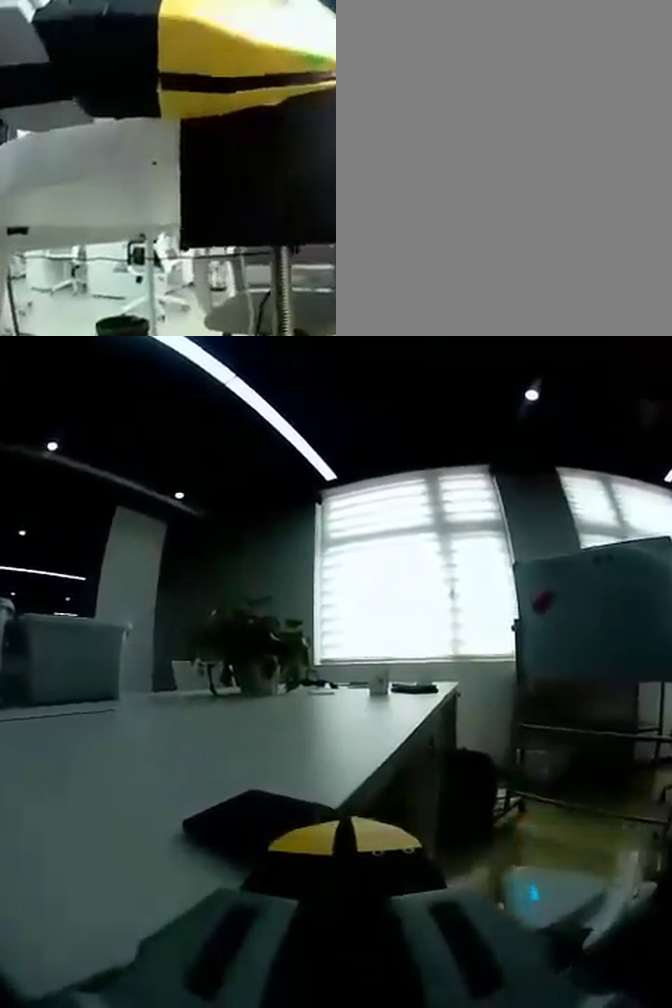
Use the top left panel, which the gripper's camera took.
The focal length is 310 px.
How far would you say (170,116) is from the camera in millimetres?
89

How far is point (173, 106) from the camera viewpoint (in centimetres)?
8.1

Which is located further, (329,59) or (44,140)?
(44,140)

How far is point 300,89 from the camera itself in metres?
0.072

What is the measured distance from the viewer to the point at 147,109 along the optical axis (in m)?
0.083

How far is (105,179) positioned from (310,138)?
6.9cm

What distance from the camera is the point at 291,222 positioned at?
0.071 m

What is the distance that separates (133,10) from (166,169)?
0.193 feet

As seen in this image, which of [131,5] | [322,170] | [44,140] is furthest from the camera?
[44,140]

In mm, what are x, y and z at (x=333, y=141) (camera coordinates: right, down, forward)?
(41, -8, 70)

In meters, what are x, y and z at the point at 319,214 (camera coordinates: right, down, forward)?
(0.037, 0.011, 0.068)

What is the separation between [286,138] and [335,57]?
25 millimetres

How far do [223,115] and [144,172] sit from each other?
3.3 centimetres

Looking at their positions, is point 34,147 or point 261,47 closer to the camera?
point 261,47

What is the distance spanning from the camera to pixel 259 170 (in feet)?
0.250

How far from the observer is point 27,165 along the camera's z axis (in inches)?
4.87

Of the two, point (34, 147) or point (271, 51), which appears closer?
point (271, 51)

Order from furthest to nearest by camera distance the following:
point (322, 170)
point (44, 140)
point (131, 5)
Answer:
point (44, 140)
point (322, 170)
point (131, 5)

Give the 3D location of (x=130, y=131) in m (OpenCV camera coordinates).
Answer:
(-0.013, -0.012, 0.099)

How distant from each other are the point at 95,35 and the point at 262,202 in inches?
2.18

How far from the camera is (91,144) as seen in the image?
0.107 metres

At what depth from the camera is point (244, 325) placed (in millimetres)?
727

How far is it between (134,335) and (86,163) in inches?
50.22
